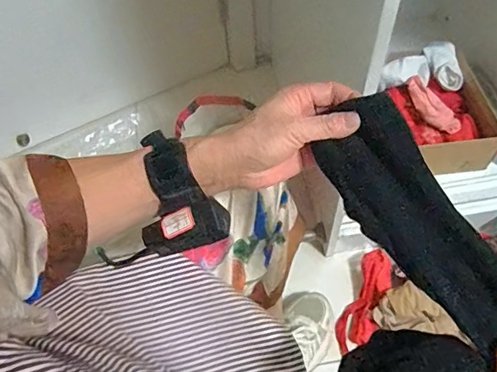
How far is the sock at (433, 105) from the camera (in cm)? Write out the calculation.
Endpoints: (406, 83), (455, 133)
True size ≈ 14.4 cm
Size in pixels = √((455 - 406)² + (133 - 83)²) = 70 px
Focal length ≈ 460 px
Depth = focal length × true size / size in pixels = 460 × 14.4 / 70 = 94.6 cm
